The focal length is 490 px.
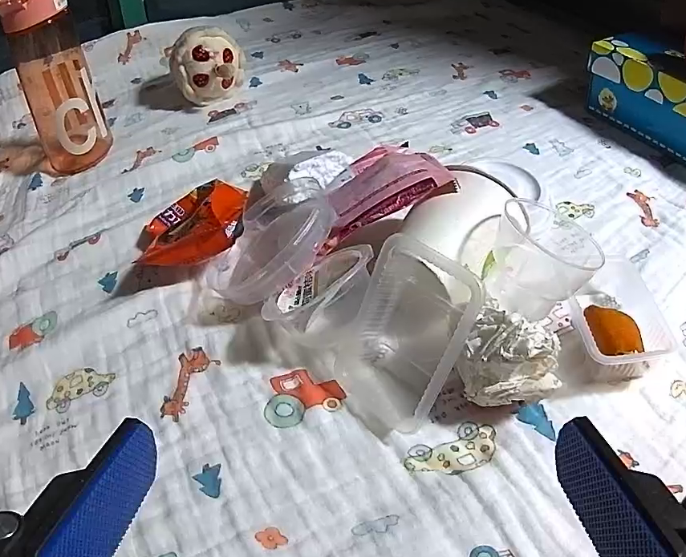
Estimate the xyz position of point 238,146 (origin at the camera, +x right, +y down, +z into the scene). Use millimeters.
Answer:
(-96, -122, 436)

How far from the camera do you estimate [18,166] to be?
1.503 feet

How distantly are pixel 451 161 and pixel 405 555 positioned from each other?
318 mm

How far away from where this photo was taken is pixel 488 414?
0.25m

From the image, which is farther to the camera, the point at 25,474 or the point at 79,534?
the point at 25,474

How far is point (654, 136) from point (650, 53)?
0.09m

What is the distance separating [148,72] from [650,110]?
1.995ft

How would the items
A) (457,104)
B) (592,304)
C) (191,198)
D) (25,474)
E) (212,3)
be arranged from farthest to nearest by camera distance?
1. (212,3)
2. (457,104)
3. (191,198)
4. (592,304)
5. (25,474)

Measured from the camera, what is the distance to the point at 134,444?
0.10 m

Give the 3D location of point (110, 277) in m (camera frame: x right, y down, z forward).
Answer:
(-0.171, -0.001, 0.335)

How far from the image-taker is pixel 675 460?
0.687 ft

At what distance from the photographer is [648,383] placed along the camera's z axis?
24.6 centimetres

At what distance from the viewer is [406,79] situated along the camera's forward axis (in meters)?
0.53

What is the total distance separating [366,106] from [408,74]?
9.8 cm

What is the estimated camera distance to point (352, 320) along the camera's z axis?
0.28 metres

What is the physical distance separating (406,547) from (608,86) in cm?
46.4

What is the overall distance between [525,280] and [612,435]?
0.11 metres

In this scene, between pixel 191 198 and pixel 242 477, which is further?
pixel 191 198

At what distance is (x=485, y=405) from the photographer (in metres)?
0.24

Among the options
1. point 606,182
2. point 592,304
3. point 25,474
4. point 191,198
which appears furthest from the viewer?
point 606,182

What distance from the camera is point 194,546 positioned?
0.21m

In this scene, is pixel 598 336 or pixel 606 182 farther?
pixel 606 182

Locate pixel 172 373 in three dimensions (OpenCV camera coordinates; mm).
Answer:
(-101, 56, 277)
